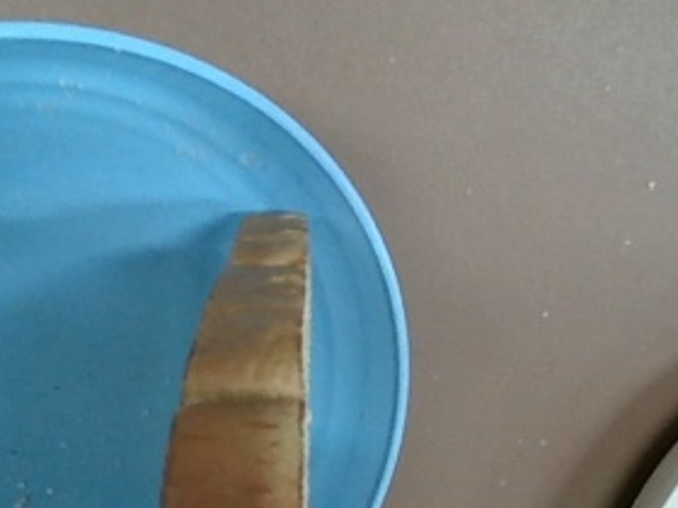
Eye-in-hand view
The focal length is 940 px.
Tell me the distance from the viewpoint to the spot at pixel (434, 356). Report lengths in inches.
Around 12.0 in.

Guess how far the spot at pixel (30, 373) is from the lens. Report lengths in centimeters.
Around 23.4 cm.

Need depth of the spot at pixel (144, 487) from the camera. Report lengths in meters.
Around 0.261 m.

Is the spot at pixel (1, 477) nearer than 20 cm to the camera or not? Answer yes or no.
No.

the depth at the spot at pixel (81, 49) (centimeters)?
Around 21.0 cm.

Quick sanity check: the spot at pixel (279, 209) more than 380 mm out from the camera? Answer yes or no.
No.

